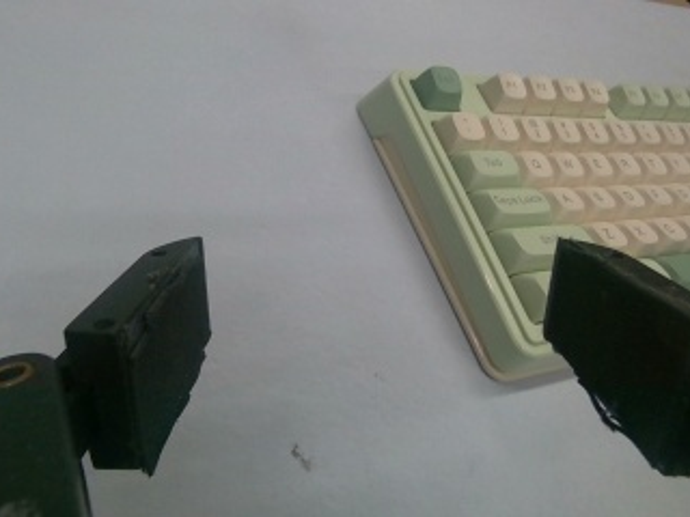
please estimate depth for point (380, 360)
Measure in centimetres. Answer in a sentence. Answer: The distance between the lens and point (380, 360) is 15.9 cm.
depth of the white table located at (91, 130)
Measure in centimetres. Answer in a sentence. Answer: The estimated depth of the white table located at (91, 130) from the camera is 18.2 cm.
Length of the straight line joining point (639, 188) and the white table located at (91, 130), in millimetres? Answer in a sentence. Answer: A string stretched from point (639, 188) to the white table located at (91, 130) would measure 239 mm.
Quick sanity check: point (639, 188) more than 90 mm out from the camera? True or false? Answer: True
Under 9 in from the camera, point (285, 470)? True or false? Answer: True
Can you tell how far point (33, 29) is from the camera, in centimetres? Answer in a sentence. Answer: From where the picture was taken, point (33, 29) is about 20.7 cm away.
